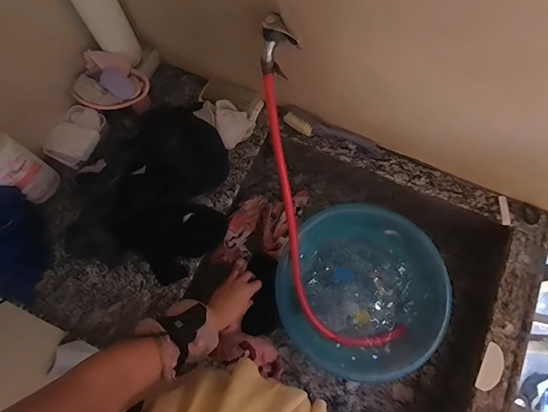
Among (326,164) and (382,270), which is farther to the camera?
(326,164)

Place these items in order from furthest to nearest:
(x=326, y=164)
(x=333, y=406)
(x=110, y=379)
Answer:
1. (x=326, y=164)
2. (x=333, y=406)
3. (x=110, y=379)

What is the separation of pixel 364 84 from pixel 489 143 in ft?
0.877

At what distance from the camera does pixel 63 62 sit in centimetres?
72.9

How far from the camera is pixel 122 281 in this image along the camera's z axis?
712 millimetres

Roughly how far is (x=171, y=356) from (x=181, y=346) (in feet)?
0.065

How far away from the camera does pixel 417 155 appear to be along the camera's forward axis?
79.4 centimetres

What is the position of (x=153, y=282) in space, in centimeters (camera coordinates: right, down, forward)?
(-23.1, 14.7, 71.5)

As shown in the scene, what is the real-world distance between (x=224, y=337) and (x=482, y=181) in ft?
2.043

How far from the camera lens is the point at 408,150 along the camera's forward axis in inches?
31.27

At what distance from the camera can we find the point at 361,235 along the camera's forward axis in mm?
863

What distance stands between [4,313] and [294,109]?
68.0 cm

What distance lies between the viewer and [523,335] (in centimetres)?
68.5

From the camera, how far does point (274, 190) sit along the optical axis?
93.8 centimetres

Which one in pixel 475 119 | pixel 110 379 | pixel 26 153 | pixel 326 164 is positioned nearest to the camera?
pixel 110 379

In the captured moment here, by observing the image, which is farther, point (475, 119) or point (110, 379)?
point (475, 119)

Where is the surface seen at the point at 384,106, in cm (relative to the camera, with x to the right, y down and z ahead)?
(22.5, -20.2, 76.2)

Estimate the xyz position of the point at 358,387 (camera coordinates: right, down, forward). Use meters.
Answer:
(0.180, 0.386, 0.793)

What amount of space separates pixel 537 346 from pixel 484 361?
0.119m

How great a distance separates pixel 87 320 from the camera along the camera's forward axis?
2.258 ft

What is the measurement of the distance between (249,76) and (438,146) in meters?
0.532

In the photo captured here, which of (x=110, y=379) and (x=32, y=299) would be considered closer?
(x=110, y=379)

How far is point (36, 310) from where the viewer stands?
0.691 metres
